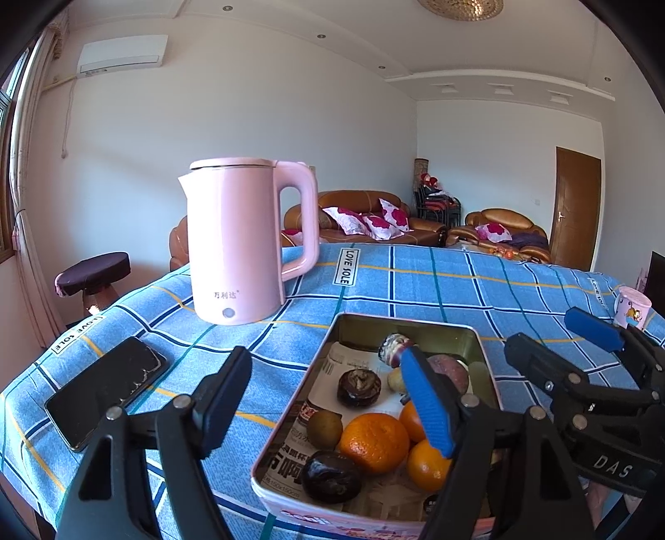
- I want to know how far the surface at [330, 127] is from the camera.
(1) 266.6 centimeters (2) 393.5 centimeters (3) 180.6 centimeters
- 1
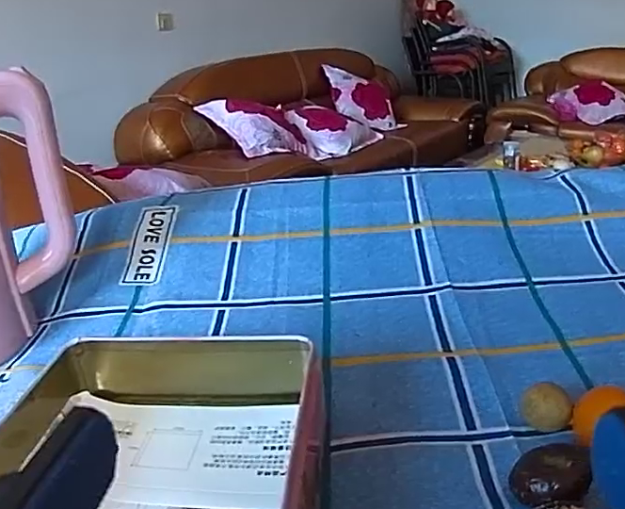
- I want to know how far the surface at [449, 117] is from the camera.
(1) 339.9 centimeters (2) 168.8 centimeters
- 1
